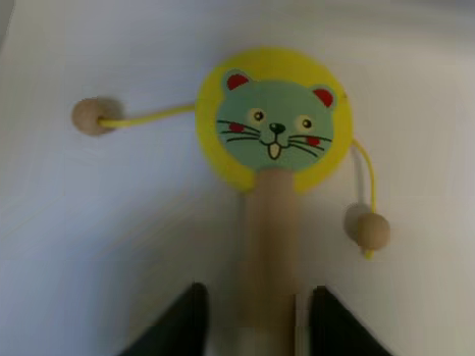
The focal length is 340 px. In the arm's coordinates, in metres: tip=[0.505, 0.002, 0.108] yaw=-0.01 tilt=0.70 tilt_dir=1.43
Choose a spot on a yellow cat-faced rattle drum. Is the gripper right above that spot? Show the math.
Yellow cat-faced rattle drum: at (274, 122)
Spot straight below the gripper: (259, 289)
Error right in the image ≈ 0.002 m
Error up in the image ≈ 0.047 m
Image right, in the arm's axes = (cos(yaw), sin(yaw)) = (cos(-0.01), sin(-0.01)) = (1.000, -0.010)
Image up, in the arm's axes = (-sin(yaw), cos(yaw)) = (0.010, 1.000)
Move = error right × image right + error up × image up = 0.002 × (1.000, -0.010) + 0.047 × (0.010, 1.000) = (0.002, 0.047) m
New position = tip + move = (0.505, 0.002) + (0.002, 0.047) = (0.507, 0.049) m
Distance to move = √(0.002² + 0.047²) = 0.047 m
Lined up (within 0.02 m)? 0.047 ≥ 0.02, so no
